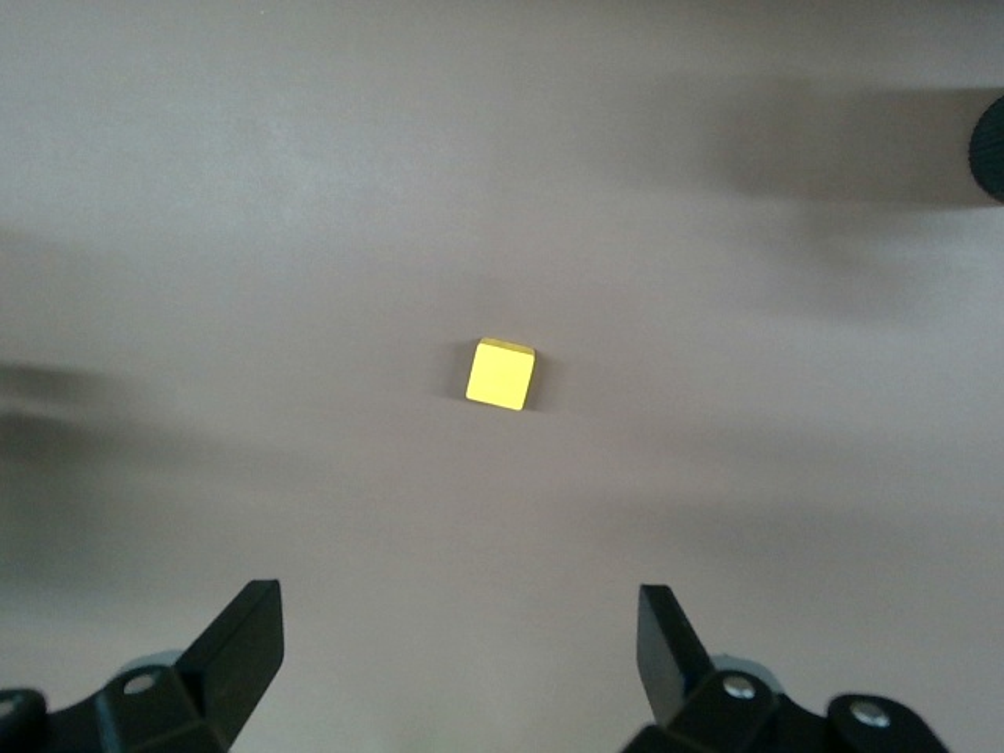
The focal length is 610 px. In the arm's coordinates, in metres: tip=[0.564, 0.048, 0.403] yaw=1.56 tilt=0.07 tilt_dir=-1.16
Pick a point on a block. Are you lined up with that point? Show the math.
Block: at (502, 374)
Where the gripper would land: (515, 388)
Error right in the image ≈ -0.011 m
Error up in the image ≈ 0.012 m
Image right, in the arm's axes = (cos(yaw), sin(yaw)) = (cos(1.56), sin(1.56)) = (0.011, 1.000)
Image up, in the arm's axes = (-sin(yaw), cos(yaw)) = (-1.000, 0.011)
Move = error right × image right + error up × image up = -0.011 × (0.011, 1.000) + 0.012 × (-1.000, 0.011) = (-0.012, -0.011) m
Target = tip + move = (0.564, 0.048) + (-0.012, -0.011) = (0.552, 0.037) m
Distance to move = √((-0.012)² + (-0.011)²) = 0.016 m
Lined up (within 0.02 m)? 0.016 < 0.02, so yes
